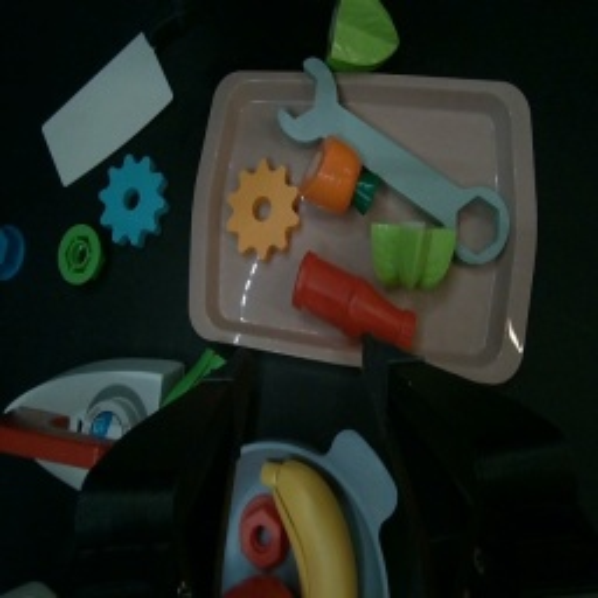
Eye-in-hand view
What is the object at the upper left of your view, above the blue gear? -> A toy cleaver
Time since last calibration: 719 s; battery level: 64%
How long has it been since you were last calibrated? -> It has been 719 seconds since my last calibration.
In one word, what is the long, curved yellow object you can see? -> Banana
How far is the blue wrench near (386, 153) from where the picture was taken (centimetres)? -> 24.9
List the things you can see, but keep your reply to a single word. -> Toys
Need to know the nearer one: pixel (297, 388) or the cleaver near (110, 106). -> pixel (297, 388)
